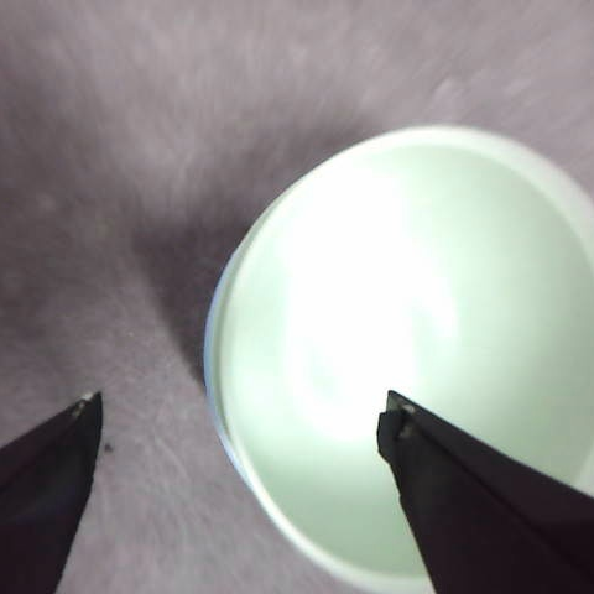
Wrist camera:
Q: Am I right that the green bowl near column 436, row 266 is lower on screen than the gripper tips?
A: no
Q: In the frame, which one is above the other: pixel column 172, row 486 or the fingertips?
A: the fingertips
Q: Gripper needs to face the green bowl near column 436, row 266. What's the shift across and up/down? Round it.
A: right by 8 cm / up by 0 cm
